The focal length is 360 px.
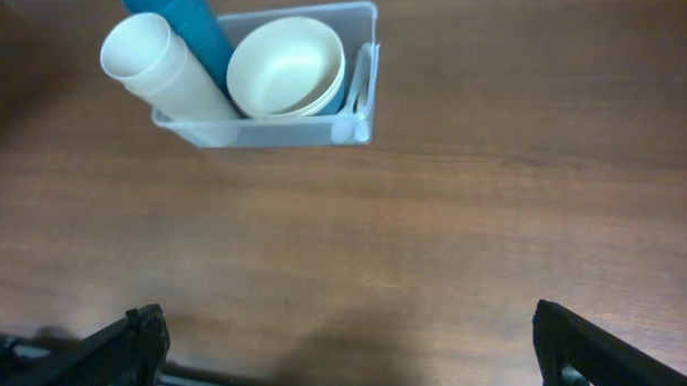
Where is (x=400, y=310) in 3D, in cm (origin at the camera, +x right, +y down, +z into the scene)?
(7.1, 14.8, 45.4)

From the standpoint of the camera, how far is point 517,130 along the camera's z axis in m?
0.504

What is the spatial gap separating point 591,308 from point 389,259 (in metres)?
0.239

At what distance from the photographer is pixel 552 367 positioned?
87 millimetres

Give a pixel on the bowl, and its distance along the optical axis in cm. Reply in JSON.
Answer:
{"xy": [284, 66], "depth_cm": 56.8}

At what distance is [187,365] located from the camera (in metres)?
0.479

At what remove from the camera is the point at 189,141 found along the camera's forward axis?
1.917ft

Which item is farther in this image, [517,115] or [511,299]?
[517,115]

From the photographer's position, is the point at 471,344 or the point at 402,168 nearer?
the point at 471,344

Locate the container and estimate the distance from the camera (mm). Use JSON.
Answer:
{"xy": [266, 134], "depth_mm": 514}

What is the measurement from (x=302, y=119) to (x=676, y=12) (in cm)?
56.0

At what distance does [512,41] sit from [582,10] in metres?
0.116

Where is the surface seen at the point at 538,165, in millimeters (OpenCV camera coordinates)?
(261, -37, 483)

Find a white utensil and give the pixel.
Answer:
[361,88]

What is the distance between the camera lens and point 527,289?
435 mm

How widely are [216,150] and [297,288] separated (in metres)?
0.266

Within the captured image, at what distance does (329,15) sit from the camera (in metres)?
0.520

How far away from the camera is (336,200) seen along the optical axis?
1.704ft

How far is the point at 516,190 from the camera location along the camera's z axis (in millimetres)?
477

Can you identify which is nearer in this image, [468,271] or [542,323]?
[542,323]
